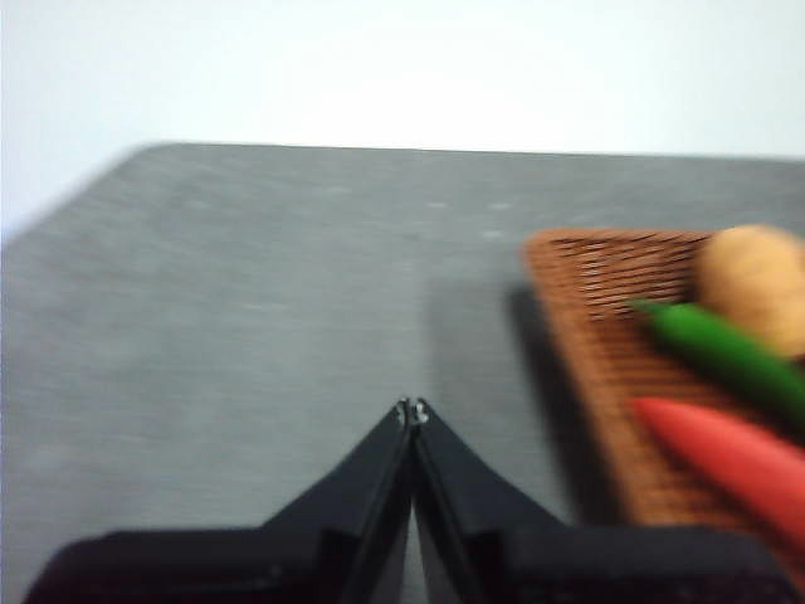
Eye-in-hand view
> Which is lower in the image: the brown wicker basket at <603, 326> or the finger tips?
The finger tips are lower in the image.
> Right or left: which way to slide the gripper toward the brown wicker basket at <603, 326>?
Hmm, right.
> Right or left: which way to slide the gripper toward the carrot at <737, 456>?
Hmm, right.
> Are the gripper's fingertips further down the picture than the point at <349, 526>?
No.
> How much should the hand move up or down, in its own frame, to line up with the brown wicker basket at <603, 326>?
Go 79 mm down.
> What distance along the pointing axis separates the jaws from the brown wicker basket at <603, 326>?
Roughly 250 mm.
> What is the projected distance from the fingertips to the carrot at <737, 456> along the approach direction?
Roughly 112 mm ahead of the tips.
